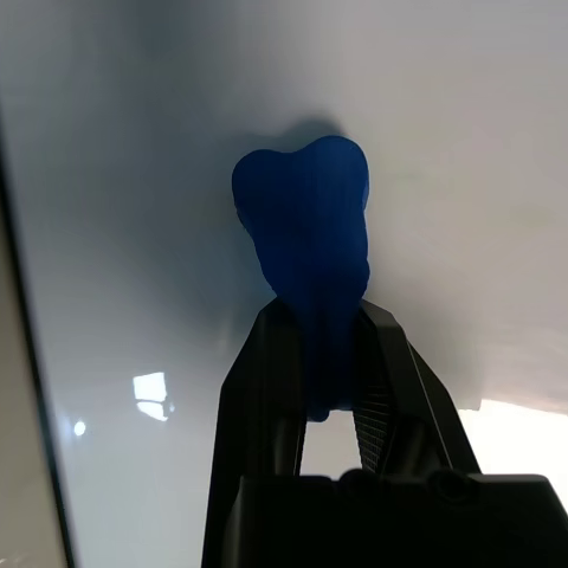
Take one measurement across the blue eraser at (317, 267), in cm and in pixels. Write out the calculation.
True size ≈ 7.1 cm
Edge pixels: (294, 151), (345, 403)
Size in the image = √((345 − 294)² + (403 − 151)²) = 257 px
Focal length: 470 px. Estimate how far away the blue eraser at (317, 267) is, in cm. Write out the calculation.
Distance from the camera = focal length × true size ÷ size in the image = 470 × 7.1 ÷ 257 = 13.0 cm
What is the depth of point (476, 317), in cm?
16.2
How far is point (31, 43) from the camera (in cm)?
13.2
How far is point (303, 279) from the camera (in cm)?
12.7
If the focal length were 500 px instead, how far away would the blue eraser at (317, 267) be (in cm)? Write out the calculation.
Distance from the camera = focal length × true size ÷ size in the image = 500 × 7.1 ÷ 257 = 13.8 cm
